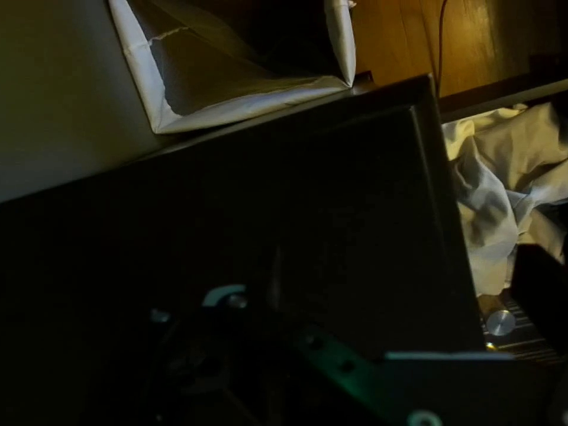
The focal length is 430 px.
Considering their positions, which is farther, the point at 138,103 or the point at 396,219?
the point at 138,103

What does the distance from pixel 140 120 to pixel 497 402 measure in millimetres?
975

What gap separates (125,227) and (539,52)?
1421mm

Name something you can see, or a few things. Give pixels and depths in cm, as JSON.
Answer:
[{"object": "shirt", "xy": [498, 189], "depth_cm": 51.9}, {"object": "black dresser", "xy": [356, 194], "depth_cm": 28.5}]

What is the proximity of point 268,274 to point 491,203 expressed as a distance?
1.562 ft

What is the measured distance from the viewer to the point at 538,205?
52.9 cm

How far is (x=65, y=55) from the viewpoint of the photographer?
0.838m

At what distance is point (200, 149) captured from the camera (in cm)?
29.4

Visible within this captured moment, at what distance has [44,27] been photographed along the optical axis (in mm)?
812

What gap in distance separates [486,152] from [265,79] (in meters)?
0.730

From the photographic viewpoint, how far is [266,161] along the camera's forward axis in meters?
0.288

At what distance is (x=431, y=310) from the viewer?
0.305 meters

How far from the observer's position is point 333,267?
307 mm

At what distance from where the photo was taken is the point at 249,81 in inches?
44.93

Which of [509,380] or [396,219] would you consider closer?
[509,380]

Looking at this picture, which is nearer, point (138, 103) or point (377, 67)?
point (138, 103)

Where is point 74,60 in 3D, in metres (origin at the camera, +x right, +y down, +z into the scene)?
(-0.395, -0.290, 0.853)

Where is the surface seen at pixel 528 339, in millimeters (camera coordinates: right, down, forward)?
(416, 215, 714)
